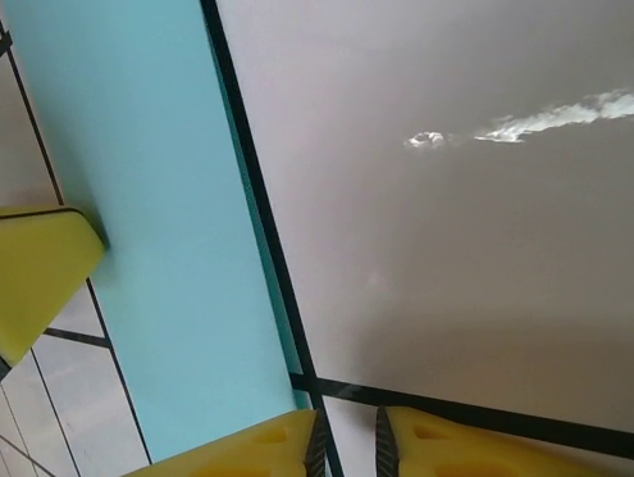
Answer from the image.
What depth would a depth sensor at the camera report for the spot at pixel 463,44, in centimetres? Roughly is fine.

6 centimetres

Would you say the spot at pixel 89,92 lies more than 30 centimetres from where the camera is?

no

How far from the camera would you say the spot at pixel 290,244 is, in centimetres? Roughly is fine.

10 centimetres

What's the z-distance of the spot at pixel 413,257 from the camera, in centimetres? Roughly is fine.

8 centimetres

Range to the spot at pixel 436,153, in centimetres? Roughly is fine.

7 centimetres

